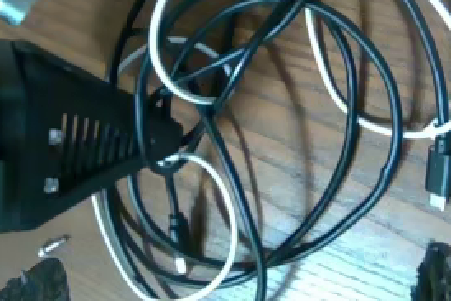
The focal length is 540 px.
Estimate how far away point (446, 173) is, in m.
0.224
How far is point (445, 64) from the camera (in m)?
0.231
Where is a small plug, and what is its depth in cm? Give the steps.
Location: (441, 162)
Edges: (438, 207), (446, 134)
Apparent size = √((446 − 438)² + (207 − 134)²) = 73 px
Physical size ≈ 3.2 cm
Distance from the camera = focal length × physical size ÷ apparent size = 540 × 3.2 ÷ 73 = 23.7 cm
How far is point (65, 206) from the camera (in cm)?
22.1
